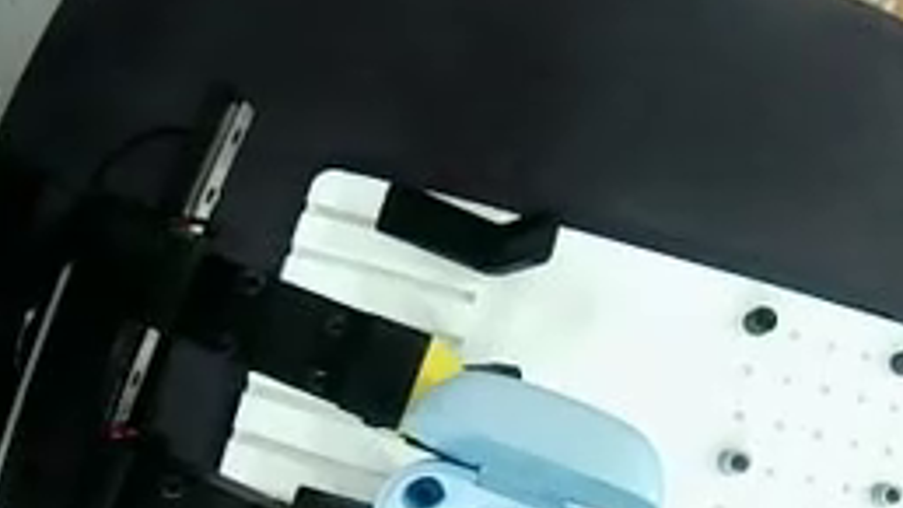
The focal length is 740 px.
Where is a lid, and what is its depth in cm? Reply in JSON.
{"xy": [540, 446], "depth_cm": 12.1}
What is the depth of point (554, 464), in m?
0.12
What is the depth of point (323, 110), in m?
0.33
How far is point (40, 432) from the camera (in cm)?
14.1
